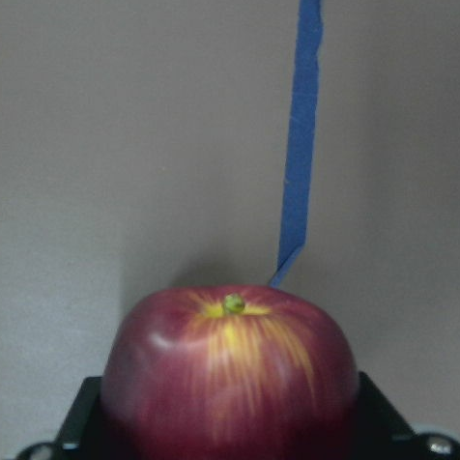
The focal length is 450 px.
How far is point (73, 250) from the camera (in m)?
0.175
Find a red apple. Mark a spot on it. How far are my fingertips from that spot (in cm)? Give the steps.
Where the fingertips would meet: at (222, 389), depth ≈ 16.0 cm
Red apple: at (220, 372), depth ≈ 13.1 cm
Ahead = object depth − fingertip depth = 13.1 − 16.0 = -2.9 cm
Right of the fingertips ≈ -0.3 cm
Down from the fingertips ≈ -1.5 cm
Total distance = √(ahead² + right² + down²) = √((-2.9)² + (-0.3)² + (-1.5)²) = 3.3 cm
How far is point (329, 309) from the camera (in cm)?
17.4
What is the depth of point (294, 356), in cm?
13.8
